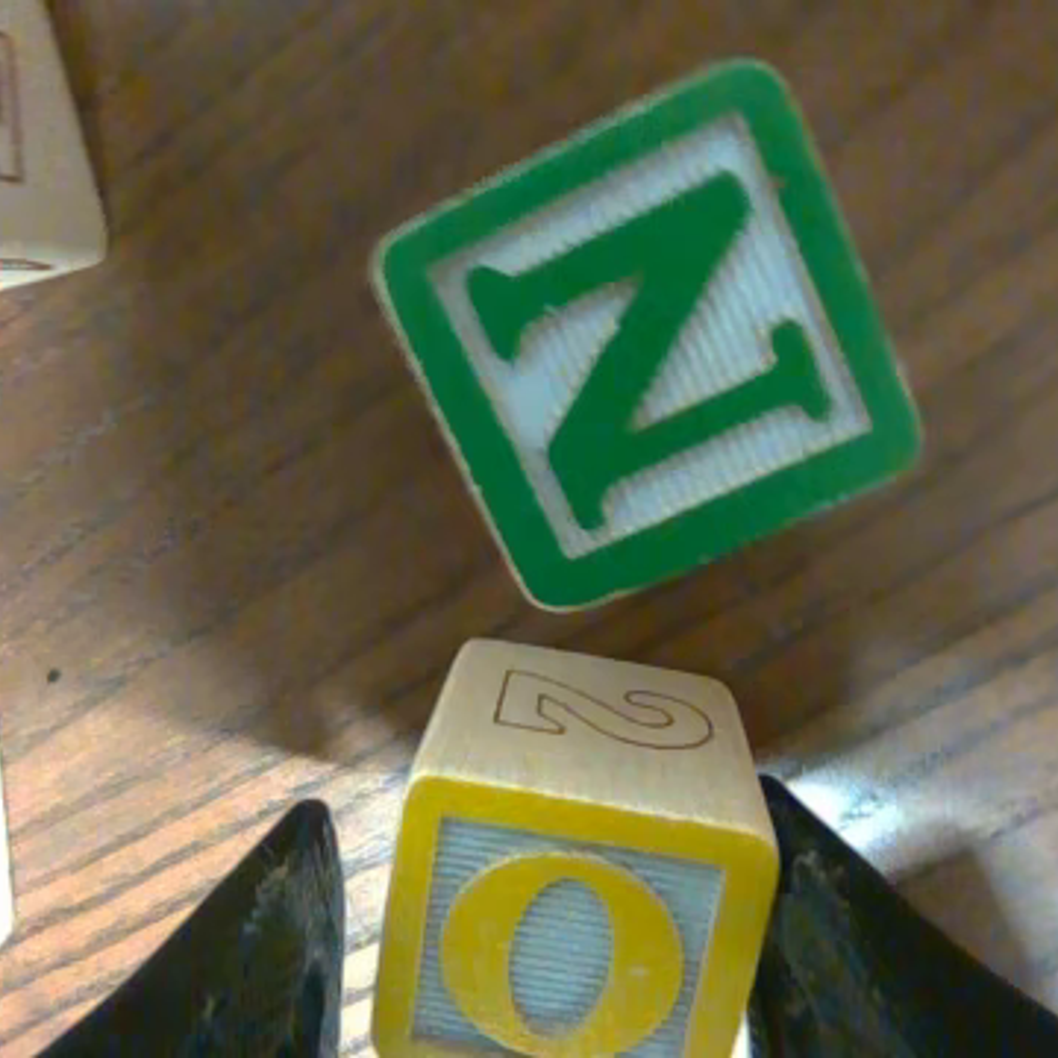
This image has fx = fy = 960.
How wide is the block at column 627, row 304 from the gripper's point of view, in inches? Best guess: 1.2 in.
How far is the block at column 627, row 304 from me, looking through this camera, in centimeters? 6.3 cm.
